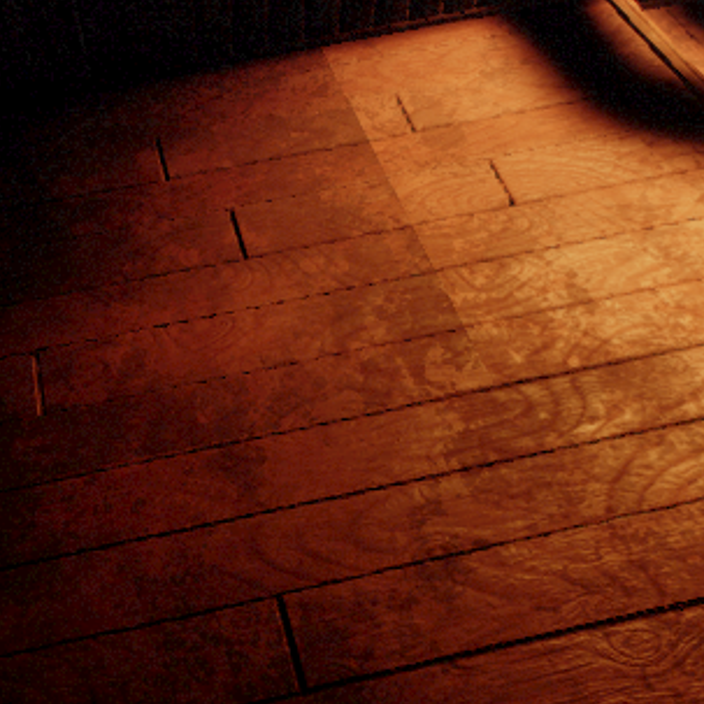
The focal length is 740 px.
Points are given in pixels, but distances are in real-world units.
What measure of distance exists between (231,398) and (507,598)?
96 centimetres

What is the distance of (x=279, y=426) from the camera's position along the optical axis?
7.23ft

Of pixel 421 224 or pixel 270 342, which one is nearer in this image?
pixel 270 342

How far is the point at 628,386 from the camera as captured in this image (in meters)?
2.41

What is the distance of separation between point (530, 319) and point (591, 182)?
2.37 ft

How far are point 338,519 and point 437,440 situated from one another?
39cm

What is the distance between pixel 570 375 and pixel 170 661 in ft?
4.78

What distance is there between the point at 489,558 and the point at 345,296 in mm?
995

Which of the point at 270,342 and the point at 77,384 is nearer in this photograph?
the point at 77,384

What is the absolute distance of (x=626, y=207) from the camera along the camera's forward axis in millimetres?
2921

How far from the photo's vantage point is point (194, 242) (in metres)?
2.66

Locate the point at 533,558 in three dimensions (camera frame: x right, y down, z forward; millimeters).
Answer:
(458, 549, 2003)

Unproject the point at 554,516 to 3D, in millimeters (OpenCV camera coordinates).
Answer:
(529, 459, 2104)

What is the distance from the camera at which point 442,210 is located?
2.85 metres

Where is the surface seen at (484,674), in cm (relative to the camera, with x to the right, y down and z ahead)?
(31, 79, 181)

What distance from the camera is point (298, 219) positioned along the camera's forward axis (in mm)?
2774

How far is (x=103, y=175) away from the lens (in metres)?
2.86

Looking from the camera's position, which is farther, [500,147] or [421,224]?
[500,147]

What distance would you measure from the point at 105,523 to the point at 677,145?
2.51 metres

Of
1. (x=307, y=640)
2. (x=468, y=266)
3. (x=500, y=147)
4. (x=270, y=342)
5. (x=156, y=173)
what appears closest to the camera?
(x=307, y=640)

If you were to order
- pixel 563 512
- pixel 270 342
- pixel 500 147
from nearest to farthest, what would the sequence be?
pixel 563 512 < pixel 270 342 < pixel 500 147

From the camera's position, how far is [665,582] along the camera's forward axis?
2.00 m

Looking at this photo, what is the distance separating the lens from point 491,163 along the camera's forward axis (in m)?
3.03
